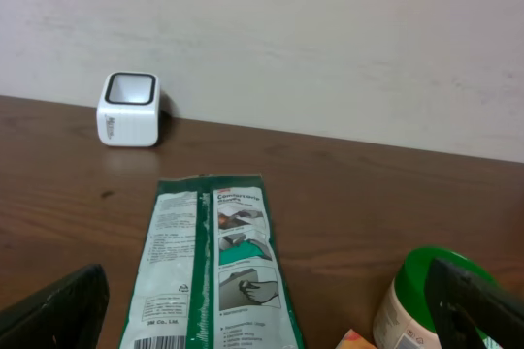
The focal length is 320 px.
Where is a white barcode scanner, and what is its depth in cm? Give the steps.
Pixel: (126, 111)
Edge pixels: (97, 107), (159, 110)
Size in the image = sqrt((159 - 97)^2 + (110 - 107)^2) = 62 px
Actual size ≈ 9.0 cm
Distance = focal length * actual size / size in the image = 320 * 9.0 / 62 = 46.5 cm
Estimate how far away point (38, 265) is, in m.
0.290
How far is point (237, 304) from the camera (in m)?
0.245
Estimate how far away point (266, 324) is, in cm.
23.5
